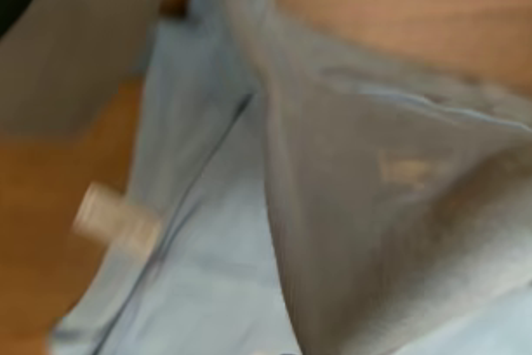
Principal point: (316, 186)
> Can you work out the 3D position of the paper tag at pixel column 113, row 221 relative to the camera? Please use x right, y down, z forward and give the numbers in metres.
(-0.120, 0.022, 0.339)
